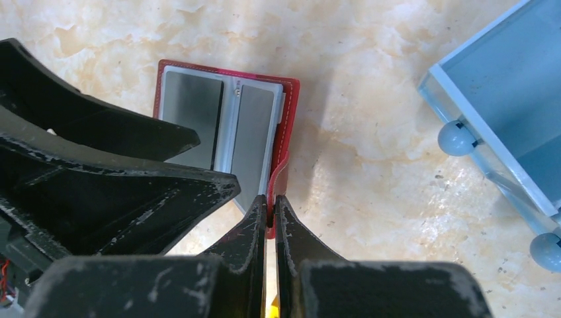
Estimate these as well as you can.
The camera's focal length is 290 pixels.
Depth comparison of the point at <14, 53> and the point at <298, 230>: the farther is the point at <14, 53>.
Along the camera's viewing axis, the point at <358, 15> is 19.1 cm out.
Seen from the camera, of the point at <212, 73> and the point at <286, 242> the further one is the point at <212, 73>.
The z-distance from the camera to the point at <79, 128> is 17.5 cm.
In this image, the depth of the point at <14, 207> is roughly 9.2 cm.
